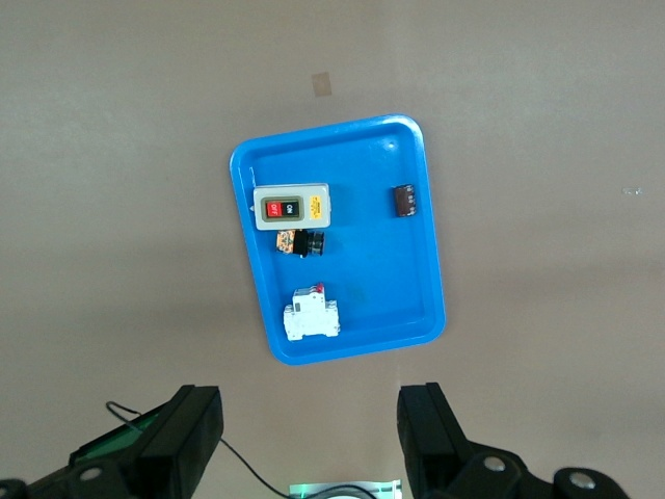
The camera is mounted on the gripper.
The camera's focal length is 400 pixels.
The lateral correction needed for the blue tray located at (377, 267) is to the right.
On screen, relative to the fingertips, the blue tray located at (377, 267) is higher.
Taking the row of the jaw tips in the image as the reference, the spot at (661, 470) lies below it.
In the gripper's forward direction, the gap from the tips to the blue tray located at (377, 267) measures 43.8 cm.
